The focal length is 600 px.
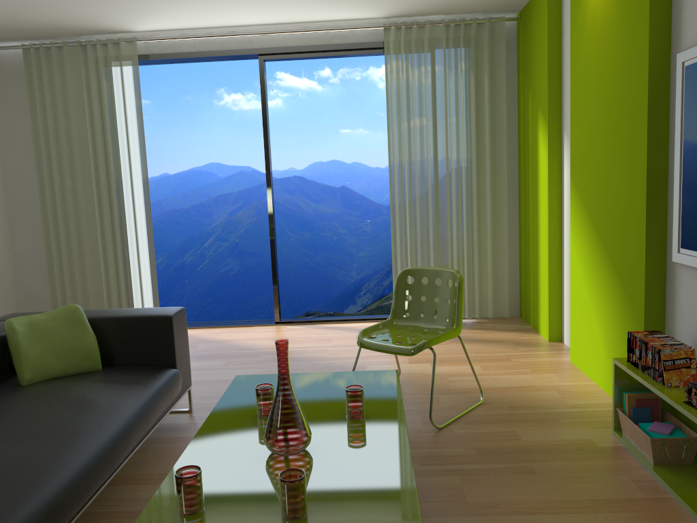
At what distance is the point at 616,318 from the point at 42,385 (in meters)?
2.97

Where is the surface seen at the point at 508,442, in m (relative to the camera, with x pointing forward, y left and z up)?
(2.91, -0.77, -0.87)

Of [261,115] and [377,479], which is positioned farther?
[261,115]

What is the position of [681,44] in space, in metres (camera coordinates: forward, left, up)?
(2.71, -1.49, 0.97)

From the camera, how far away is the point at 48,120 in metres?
5.28

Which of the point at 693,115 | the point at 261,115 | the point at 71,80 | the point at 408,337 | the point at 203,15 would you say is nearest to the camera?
the point at 693,115

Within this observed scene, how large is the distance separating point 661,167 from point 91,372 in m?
2.98

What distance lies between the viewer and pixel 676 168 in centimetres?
273

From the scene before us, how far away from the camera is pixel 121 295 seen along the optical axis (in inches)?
215

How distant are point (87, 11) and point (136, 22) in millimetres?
427

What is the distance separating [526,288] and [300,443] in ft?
11.9

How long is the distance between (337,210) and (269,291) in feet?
6.74

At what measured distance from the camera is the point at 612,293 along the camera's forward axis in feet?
11.0

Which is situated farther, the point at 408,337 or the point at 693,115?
the point at 408,337

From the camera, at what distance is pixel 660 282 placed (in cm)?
294

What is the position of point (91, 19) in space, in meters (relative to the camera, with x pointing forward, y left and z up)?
(4.72, 2.01, 1.89)

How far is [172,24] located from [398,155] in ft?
7.09

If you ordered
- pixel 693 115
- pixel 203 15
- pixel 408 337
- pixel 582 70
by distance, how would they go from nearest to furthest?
pixel 693 115 < pixel 408 337 < pixel 582 70 < pixel 203 15

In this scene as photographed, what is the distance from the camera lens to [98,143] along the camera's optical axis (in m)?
5.29

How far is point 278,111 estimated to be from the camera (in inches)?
448

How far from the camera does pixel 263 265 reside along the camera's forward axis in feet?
38.4

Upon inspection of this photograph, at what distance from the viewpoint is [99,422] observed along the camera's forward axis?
2.44 metres

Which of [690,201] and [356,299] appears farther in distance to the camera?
[356,299]
